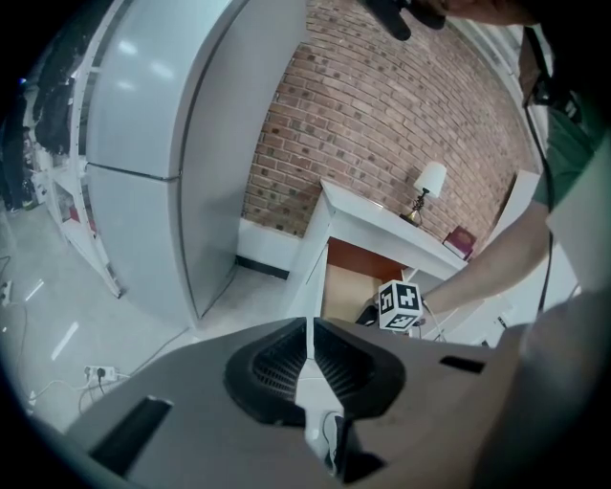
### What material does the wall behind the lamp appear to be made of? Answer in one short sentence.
The wall appears to be made of brick.

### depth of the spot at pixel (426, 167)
60 centimeters

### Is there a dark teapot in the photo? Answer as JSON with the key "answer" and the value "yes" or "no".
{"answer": "no"}

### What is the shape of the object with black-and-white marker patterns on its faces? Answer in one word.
Cube

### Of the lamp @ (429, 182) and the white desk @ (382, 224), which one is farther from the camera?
the lamp

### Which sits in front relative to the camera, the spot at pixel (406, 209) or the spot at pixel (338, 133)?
the spot at pixel (338, 133)

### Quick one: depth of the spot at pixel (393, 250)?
35 centimeters

